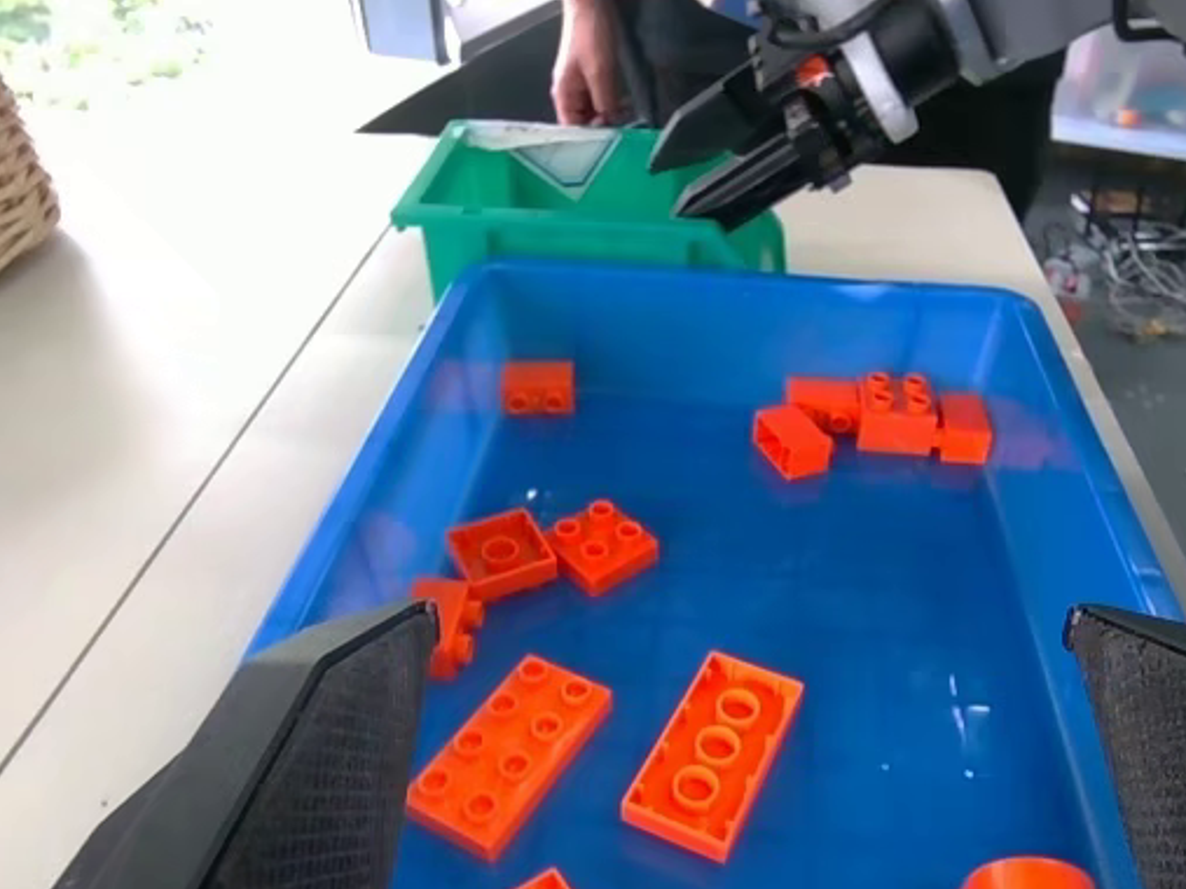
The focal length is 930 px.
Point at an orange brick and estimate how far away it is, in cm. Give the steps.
Pixel: (494, 770)
Endpoints: (443, 833), (568, 672)
Span in the image = sqrt((568 - 443)^2 + (833 - 672)^2) = 204 px
Physical span ≈ 5.8 cm
Depth = focal length * physical span / span in the image = 930 * 5.8 / 204 = 26.4 cm
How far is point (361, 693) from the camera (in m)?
0.080
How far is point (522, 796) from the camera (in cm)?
23.9
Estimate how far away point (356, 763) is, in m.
0.078
